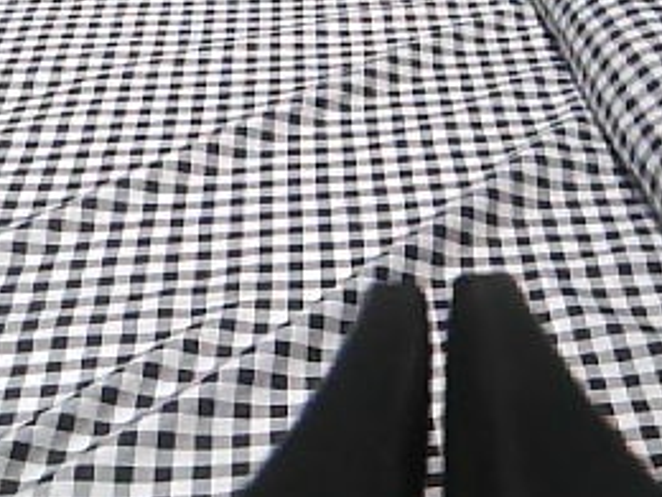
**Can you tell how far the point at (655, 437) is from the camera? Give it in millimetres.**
710 mm.

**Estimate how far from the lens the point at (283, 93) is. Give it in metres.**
1.044 m.

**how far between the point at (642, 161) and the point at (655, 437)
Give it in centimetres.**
22.4 cm.

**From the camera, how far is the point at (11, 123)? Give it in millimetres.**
1035 mm.

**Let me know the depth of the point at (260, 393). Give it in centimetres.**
76.2 cm.

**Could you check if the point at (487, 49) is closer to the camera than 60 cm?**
No.

